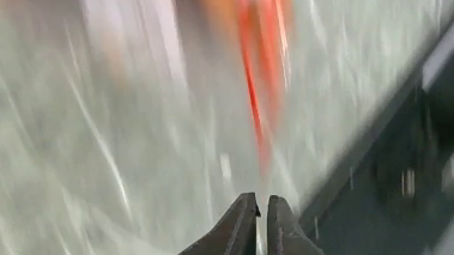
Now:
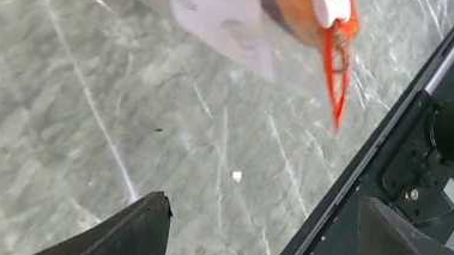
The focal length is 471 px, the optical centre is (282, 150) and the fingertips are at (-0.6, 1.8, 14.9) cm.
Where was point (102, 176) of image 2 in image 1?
[92, 170]
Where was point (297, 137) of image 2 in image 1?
[286, 126]
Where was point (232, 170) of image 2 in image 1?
[220, 159]
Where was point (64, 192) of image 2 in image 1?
[55, 185]
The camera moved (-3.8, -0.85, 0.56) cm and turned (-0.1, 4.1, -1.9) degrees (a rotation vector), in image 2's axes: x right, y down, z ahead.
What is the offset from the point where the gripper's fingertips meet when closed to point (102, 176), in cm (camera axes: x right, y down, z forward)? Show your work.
Match in image 1: (92, 170)
Lens distortion: small
With the camera's turn undone = (92, 170) rotated by (0.1, -4.1, 1.9) degrees = (51, 163)
Disparity in x = 51 - 102 = -51 px
Pixels from centre = 51 - 282 = -231 px
Depth = (focal length * move right - pixels from centre * move ahead) / disparity = (471 * (-3.8) - (-231) * 0.56) / (-51) = (-1789.8 - (-129.36)) / (-51) = -1660.44 / (-51) = 32.6 cm
Right of the camera = (x - centre x) * depth / focal length = (102 - 282) * 32.6 / 471 = -12.5 cm
Down from the camera = (y - centre y) * depth / focal length = (176 - 150) * 32.6 / 471 = 1.8 cm
From the fingertips = (right, down, depth) - fingertips = (-12.5, 1.8, 32.6) - (-0.6, 1.8, 14.9) = (-11.9, 0.0, 17.7) cm
Between the fingers? no
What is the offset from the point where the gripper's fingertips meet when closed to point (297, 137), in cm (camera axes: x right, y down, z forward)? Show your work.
Match in image 1: (286, 126)
Lens distortion: small
With the camera's turn undone = (286, 126) rotated by (0.1, -4.1, 1.9) degrees = (253, 125)
Disparity in x = 253 - 297 = -44 px
Pixels from centre = 253 - 282 = -29 px
Depth = (focal length * move right - pixels from centre * move ahead) / disparity = (471 * (-3.8) - (-29) * 0.56) / (-44) = (-1789.8 - (-16.24)) / (-44) = -1773.56 / (-44) = 40.3 cm
Right of the camera = (x - centre x) * depth / focal length = (297 - 282) * 40.3 / 471 = 1.3 cm
Down from the camera = (y - centre y) * depth / focal length = (137 - 150) * 40.3 / 471 = -1.1 cm
From the fingertips = (right, down, depth) - fingertips = (1.3, -1.1, 40.3) - (-0.6, 1.8, 14.9) = (1.9, -2.9, 25.4) cm
Between the fingers? no
